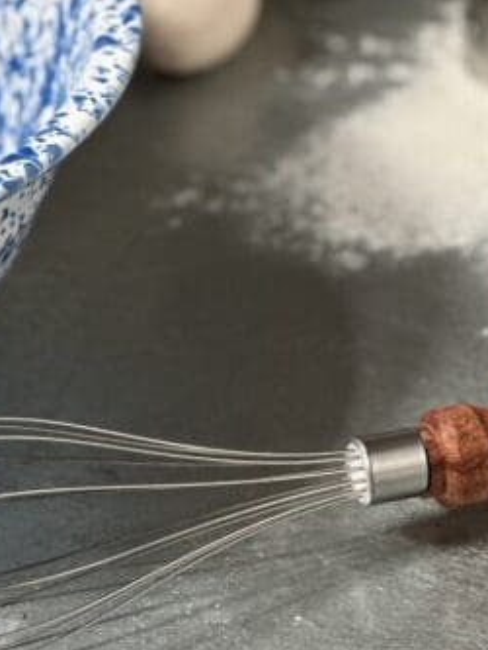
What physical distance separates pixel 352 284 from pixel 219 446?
0.28 feet

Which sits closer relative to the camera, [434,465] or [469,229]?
[434,465]

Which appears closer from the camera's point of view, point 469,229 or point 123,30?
point 123,30

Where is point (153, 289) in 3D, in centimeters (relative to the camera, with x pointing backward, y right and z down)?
(-63, -3, -1)

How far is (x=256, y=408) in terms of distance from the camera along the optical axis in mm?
578

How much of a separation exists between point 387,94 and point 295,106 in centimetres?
3

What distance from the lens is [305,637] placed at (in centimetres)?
50

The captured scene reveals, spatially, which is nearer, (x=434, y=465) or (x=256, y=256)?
(x=434, y=465)

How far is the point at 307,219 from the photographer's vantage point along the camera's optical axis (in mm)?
658

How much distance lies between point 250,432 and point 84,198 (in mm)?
141

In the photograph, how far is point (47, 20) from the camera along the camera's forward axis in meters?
0.61

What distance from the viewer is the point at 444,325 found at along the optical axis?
61cm

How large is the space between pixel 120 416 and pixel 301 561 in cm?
8

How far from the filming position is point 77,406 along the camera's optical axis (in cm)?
58

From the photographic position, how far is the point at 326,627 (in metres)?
0.51

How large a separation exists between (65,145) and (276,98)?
9.2 inches

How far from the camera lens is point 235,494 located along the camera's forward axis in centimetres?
55

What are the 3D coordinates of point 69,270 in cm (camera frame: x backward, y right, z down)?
(-64, -5, -2)

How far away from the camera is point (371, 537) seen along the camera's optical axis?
0.53 metres

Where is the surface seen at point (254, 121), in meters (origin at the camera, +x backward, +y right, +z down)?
(-0.71, 0.00, -0.07)

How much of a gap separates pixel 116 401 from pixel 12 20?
0.41ft
